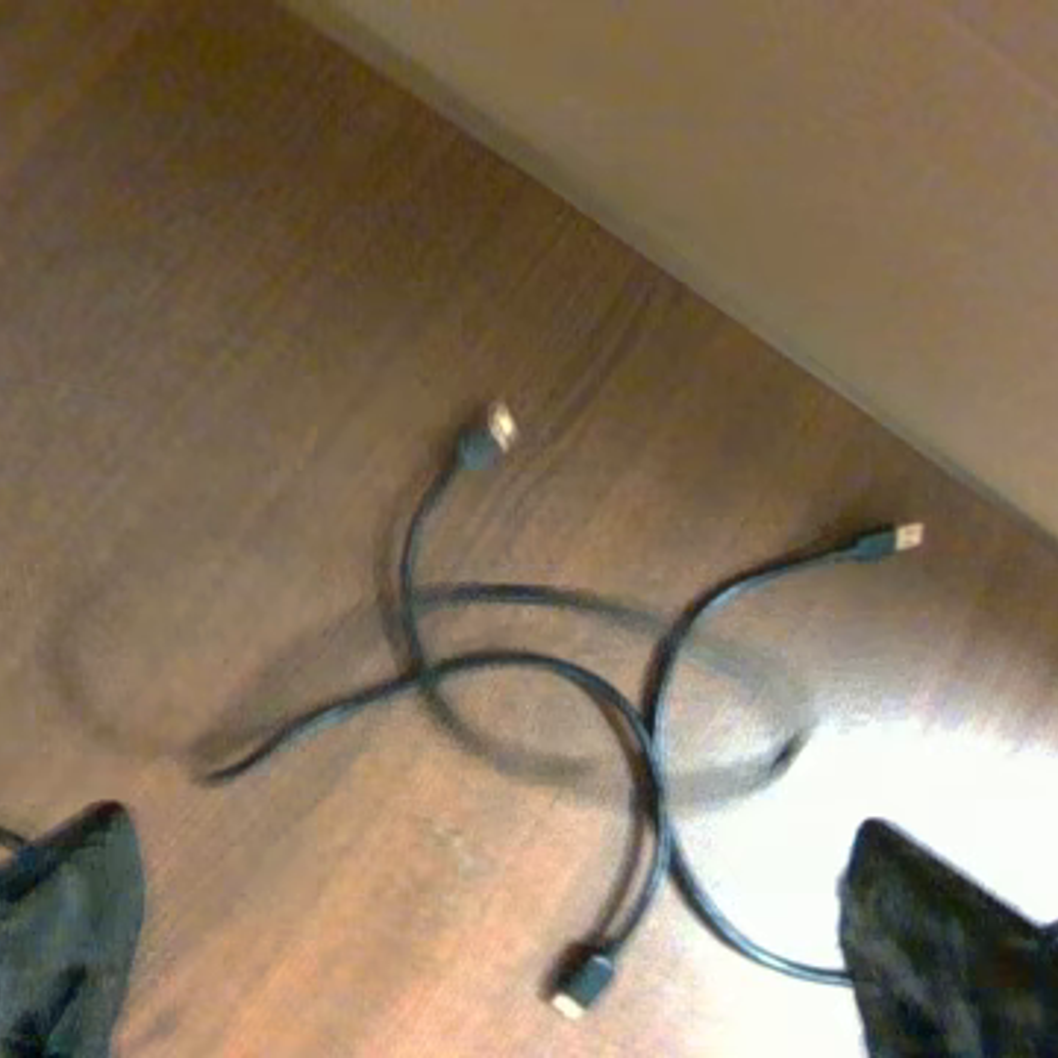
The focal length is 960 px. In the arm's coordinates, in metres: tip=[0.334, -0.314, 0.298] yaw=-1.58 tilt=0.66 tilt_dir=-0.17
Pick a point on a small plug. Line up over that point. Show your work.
Small plug: pixel (586, 974)
Spot straight below the gripper: (410, 769)
Error right in the picture ≈ 0.073 m
Error up in the picture ≈ -0.079 m
Picture right, in the arm's axes = (cos(yaw), sin(yaw)) = (cos(-1.58), sin(-1.58)) = (-0.009, -1.000)
Picture up, in the arm's axes = (-sin(yaw), cos(yaw)) = (1.000, -0.009)
Move = error right × picture right + error up × picture up = 0.073 × (-0.009, -1.000) + (-0.079) × (1.000, -0.009) = (-0.080, -0.072) m
Target = tip + move = (0.334, -0.314) + (-0.080, -0.072) = (0.254, -0.386) m
Distance to move = √((-0.080)² + (-0.072)²) = 0.108 m
Lined up before moving (within 0.02 m)? 0.108 ≥ 0.02, so no
